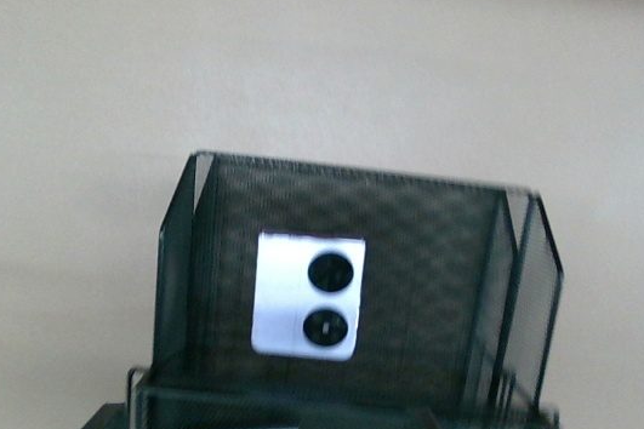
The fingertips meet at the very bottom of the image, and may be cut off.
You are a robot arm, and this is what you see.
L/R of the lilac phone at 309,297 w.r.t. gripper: right
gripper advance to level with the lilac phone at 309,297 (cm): 16.4
